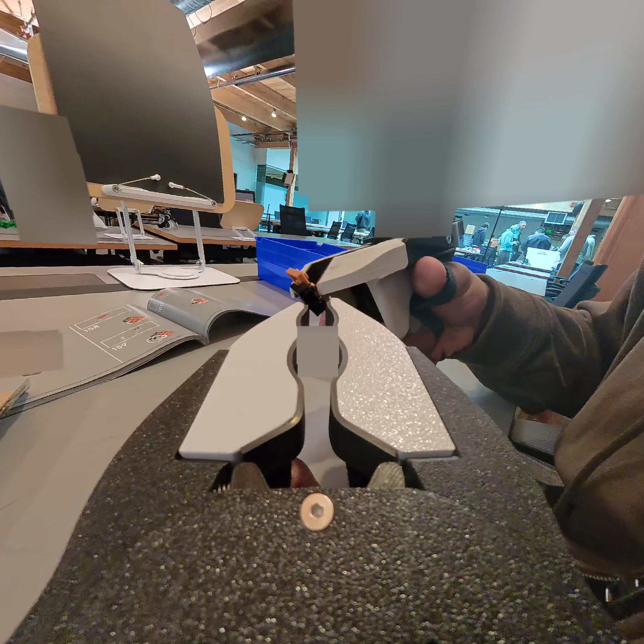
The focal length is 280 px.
Guess how far pixel (307, 254) is from the lens. Measure in centimeters.
=> 55.7 centimetres
Checking: how far is pixel (495, 444) from my camera right now? Measure in centimeters.
=> 6.5 centimetres
From where this photo was taken, how far away is pixel (176, 223)? Measure in centimeters.
=> 208.2 centimetres
Now find how far pixel (125, 278) is from pixel (325, 471). Measure in centimeters.
=> 53.5 centimetres
